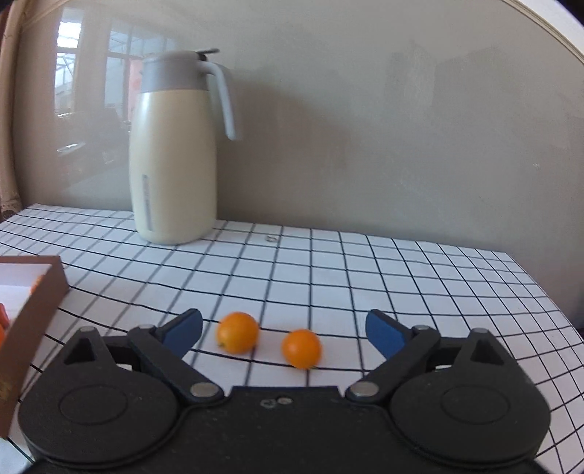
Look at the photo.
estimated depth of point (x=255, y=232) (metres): 0.425
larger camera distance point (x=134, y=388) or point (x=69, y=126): point (x=69, y=126)
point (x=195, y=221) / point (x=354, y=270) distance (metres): 0.229
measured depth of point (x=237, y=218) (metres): 0.478
